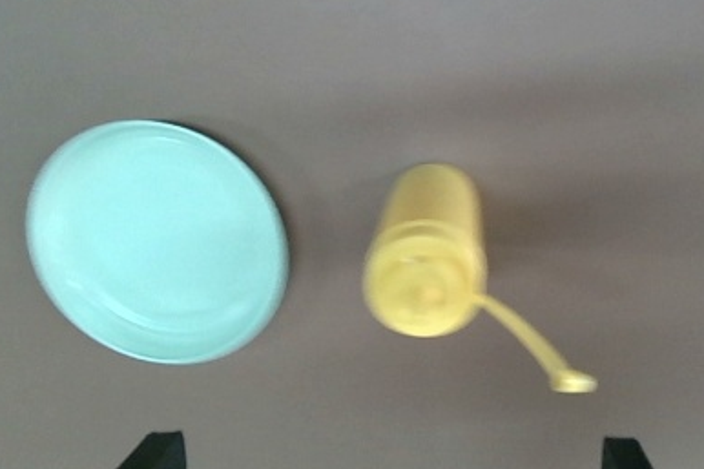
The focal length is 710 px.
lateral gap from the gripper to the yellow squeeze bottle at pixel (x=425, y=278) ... 1 millimeter to the right
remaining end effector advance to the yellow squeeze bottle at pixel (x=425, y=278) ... 216 millimeters
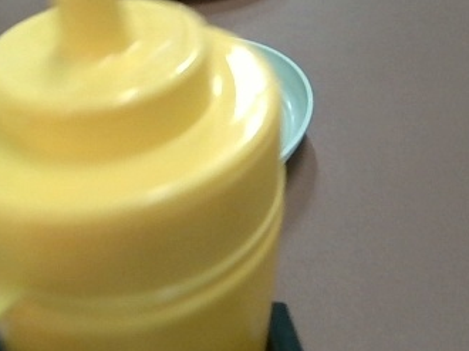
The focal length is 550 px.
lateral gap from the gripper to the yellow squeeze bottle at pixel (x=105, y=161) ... 3 millimeters to the left
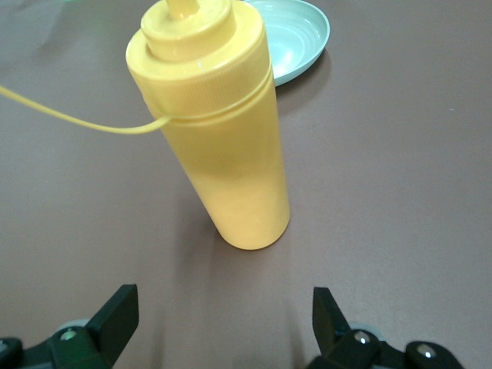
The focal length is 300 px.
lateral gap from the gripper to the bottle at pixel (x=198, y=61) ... 8 millimeters to the left
